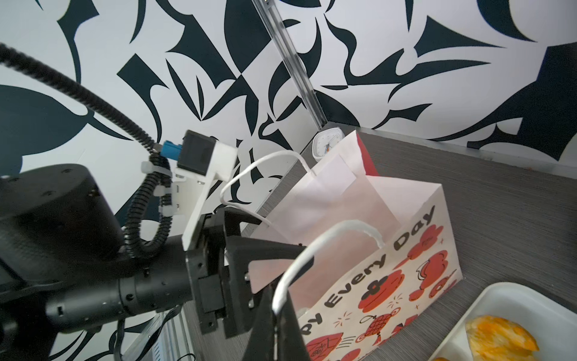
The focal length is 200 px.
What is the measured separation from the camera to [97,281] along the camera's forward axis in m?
0.157

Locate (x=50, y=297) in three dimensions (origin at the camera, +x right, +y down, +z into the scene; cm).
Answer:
(-16.9, 8.1, 15.0)

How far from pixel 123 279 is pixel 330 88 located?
0.620 meters

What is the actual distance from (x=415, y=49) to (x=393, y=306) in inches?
15.92

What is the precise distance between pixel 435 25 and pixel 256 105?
0.423m

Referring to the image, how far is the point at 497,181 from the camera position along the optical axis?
355mm

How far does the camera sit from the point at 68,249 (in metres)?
0.128

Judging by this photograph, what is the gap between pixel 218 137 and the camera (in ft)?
1.890

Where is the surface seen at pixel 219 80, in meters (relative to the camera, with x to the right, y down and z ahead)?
(-0.148, -0.249, 0.527)

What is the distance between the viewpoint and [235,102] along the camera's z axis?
0.569 m

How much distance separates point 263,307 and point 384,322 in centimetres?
26.6

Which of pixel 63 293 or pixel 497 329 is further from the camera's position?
pixel 497 329

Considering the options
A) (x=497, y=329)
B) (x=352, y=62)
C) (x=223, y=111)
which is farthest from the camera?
(x=223, y=111)

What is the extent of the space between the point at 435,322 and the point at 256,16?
0.702 m

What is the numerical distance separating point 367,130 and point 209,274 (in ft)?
1.947

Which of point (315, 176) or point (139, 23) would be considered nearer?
point (315, 176)

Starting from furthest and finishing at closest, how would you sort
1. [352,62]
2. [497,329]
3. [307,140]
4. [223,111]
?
[307,140] > [223,111] > [352,62] > [497,329]

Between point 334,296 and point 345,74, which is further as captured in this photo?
point 345,74

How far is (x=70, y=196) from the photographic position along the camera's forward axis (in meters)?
0.123

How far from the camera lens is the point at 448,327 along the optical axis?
29.4 cm

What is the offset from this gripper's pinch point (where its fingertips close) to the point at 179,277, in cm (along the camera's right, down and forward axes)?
(-7.9, 2.4, 7.4)

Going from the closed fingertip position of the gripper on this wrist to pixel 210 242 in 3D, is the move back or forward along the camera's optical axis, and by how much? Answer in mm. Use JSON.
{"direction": "forward", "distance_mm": 74}

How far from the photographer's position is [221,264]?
0.522ft

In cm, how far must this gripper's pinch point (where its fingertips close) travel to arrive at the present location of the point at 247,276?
7.2

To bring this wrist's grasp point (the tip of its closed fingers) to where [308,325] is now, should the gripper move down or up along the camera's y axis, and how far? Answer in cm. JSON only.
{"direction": "down", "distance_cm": 7.2}

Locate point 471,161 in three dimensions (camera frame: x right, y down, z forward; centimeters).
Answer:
(38.1, -3.7, 39.3)

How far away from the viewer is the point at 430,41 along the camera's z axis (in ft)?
1.129
